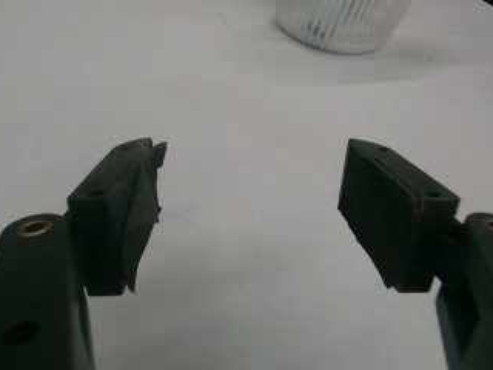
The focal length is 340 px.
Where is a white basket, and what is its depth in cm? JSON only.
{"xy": [342, 26], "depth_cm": 30.1}
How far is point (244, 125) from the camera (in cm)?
22.4
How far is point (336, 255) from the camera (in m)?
0.17
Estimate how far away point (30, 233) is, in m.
0.07
